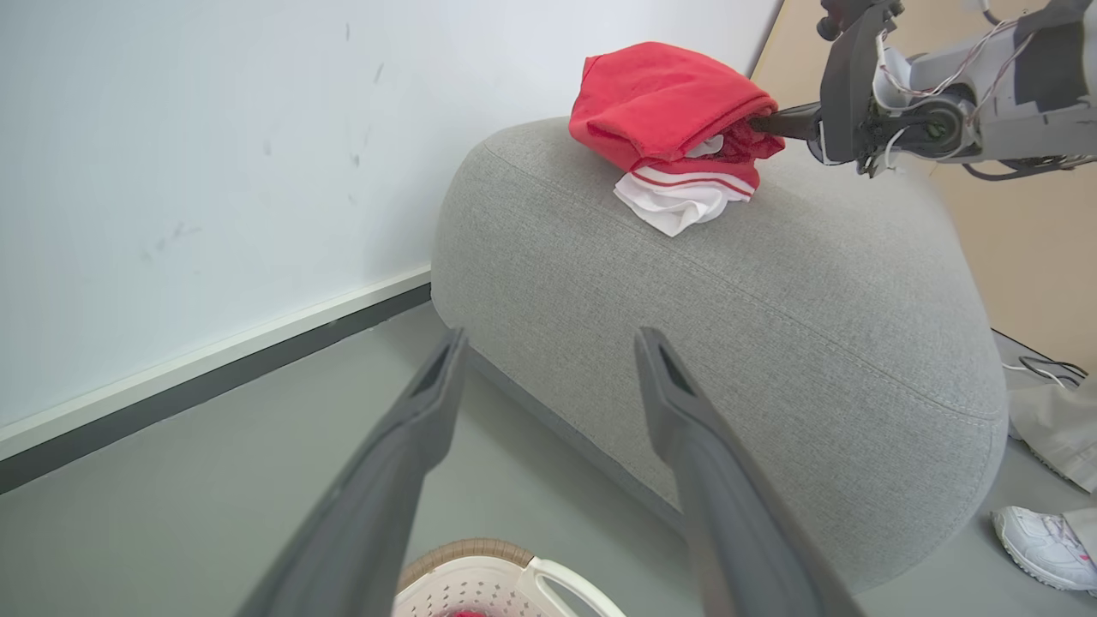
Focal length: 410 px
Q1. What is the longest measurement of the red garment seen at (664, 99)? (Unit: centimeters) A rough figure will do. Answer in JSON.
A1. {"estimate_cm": 19}

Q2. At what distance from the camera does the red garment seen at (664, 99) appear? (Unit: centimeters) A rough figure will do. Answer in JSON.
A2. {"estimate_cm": 32}

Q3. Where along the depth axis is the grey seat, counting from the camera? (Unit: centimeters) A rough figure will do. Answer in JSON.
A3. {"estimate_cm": 31}

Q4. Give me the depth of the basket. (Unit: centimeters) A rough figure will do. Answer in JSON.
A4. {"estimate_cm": 31}

